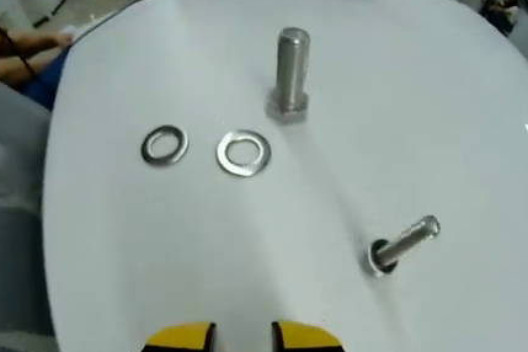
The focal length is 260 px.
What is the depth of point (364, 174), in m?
0.157
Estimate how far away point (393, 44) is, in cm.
22.4
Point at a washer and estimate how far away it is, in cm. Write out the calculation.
Pixel: (239, 136)
Edges: (217, 153), (270, 153)
Size in the image = 270 - 217 = 53 px
Actual size ≈ 3.5 cm
Depth = focal length × actual size / size in the image = 260 × 3.5 / 53 = 17.2 cm
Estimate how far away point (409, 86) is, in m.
0.191
